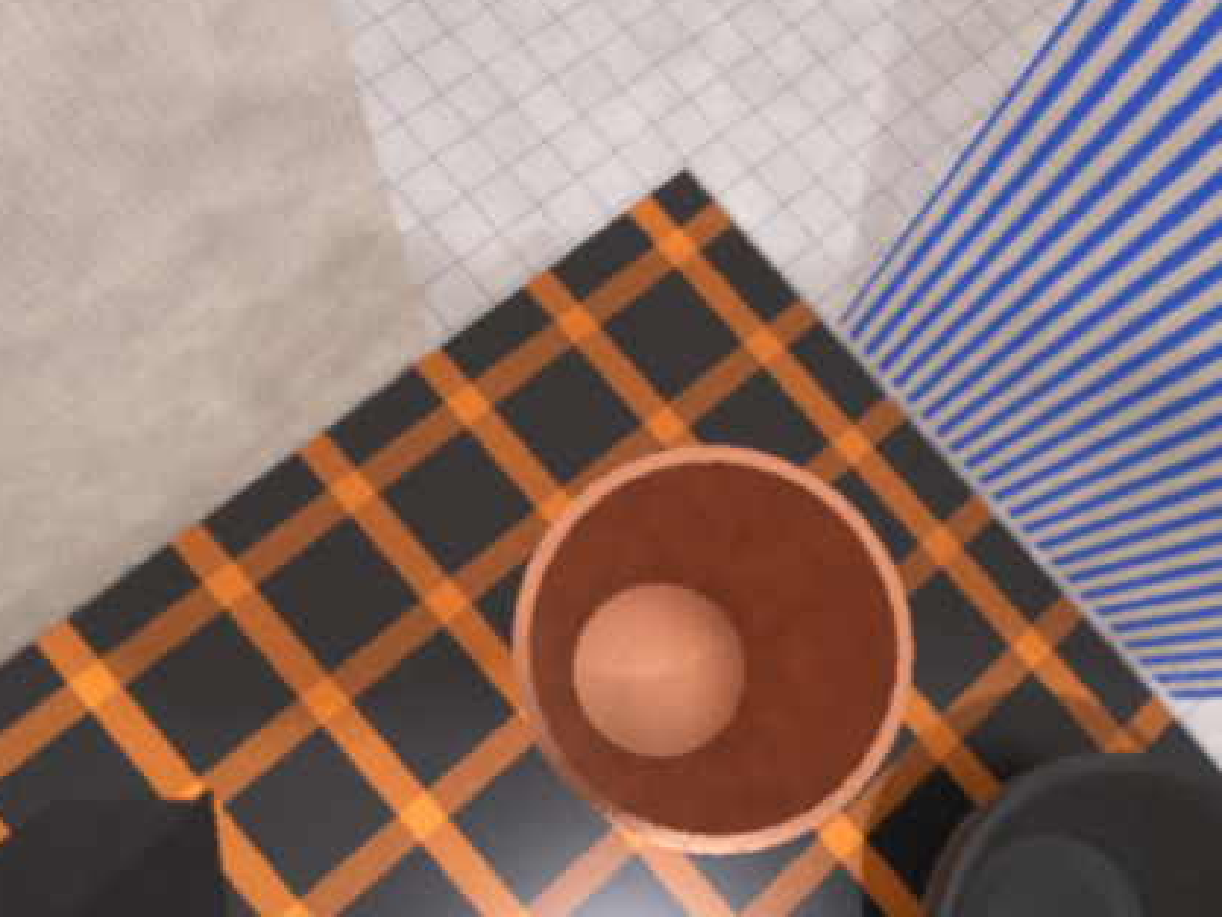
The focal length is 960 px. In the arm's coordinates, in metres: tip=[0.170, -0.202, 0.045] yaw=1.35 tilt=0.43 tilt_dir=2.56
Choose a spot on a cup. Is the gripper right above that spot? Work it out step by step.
Cup: at (713, 648)
Where the gripper would land: (619, 805)
Error right in the image ≈ 0.034 m
Error up in the image ≈ 0.036 m
Image right, in the arm's axes = (cos(yaw), sin(yaw)) = (cos(1.35), sin(1.35)) = (0.219, 0.976)
Image up, in the arm's axes = (-sin(yaw), cos(yaw)) = (-0.976, 0.219)
Move = error right × image right + error up × image up = 0.034 × (0.219, 0.976) + 0.036 × (-0.976, 0.219) = (-0.028, 0.041) m
New position = tip + move = (0.170, -0.202) + (-0.028, 0.041) = (0.142, -0.161) m
Length of the move = √((-0.028)² + 0.041²) = 0.050 m
Lined up (within 0.02 m)? 0.050 ≥ 0.02, so no
